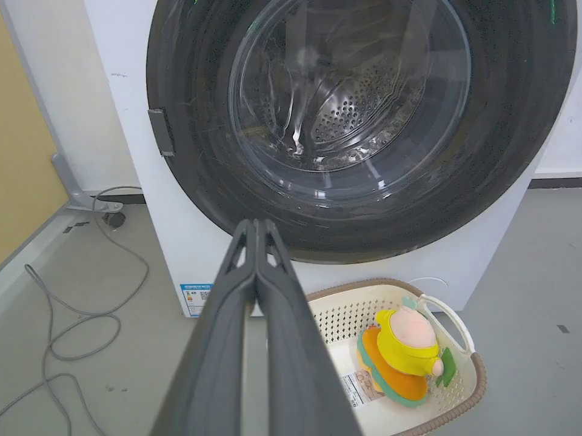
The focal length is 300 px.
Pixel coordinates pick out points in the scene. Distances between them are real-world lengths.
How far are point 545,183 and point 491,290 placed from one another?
614 millimetres

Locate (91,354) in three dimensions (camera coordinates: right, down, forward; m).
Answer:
(-0.441, 0.305, 0.618)

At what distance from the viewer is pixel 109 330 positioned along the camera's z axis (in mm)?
666

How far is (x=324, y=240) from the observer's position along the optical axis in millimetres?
483

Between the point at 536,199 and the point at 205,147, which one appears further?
the point at 536,199

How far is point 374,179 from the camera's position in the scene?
487 millimetres

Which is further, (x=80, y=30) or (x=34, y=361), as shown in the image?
(x=80, y=30)

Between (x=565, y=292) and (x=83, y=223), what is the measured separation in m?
1.455

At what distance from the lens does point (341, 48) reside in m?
0.383

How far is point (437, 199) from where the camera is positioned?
448mm

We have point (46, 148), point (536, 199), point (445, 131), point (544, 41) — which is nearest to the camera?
point (544, 41)

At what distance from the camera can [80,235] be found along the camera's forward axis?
0.965 metres

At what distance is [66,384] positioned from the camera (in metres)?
0.564

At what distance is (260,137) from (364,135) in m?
0.159

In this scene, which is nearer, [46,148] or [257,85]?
[257,85]

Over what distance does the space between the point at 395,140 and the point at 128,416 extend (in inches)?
26.51

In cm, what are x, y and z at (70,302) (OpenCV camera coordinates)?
(-58.3, 22.6, 73.1)

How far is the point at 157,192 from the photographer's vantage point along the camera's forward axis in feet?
1.488

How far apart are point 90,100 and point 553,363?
134.7cm

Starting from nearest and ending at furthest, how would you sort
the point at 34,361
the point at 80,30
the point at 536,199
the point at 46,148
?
the point at 34,361 < the point at 80,30 < the point at 46,148 < the point at 536,199

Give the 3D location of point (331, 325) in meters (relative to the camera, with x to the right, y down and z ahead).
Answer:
(0.078, 0.214, 0.606)

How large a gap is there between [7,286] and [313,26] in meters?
1.023

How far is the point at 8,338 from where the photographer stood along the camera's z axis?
64.4cm
